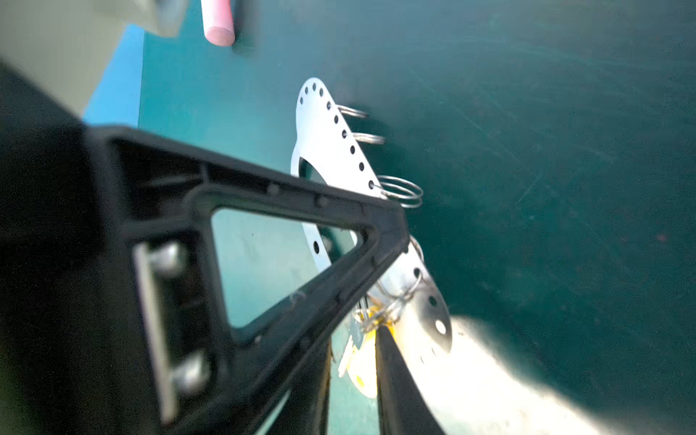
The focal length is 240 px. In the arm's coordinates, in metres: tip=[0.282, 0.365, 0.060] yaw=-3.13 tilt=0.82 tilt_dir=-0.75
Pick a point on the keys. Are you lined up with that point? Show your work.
Keys: pixel (361, 361)
Going straight down, the gripper lands at: (399, 304)
Offset right in the image ~ -0.012 m
Offset up in the image ~ -0.024 m
Image right, in the arm's axes = (cos(yaw), sin(yaw)) = (cos(-3.13), sin(-3.13)) = (-1.000, -0.012)
Image up, in the arm's axes = (-sin(yaw), cos(yaw)) = (0.012, -1.000)
Move = offset right * image right + offset up * image up = -0.012 * (-1.000, -0.012) + (-0.024) * (0.012, -1.000) = (0.012, 0.024) m
Goal = tip + move = (0.282, 0.365) + (0.012, 0.024) = (0.294, 0.389) m
Length of the move = sqrt(0.012**2 + 0.024**2) = 0.027 m
Lined up (within 0.02 m)? 0.027 >= 0.02, so no
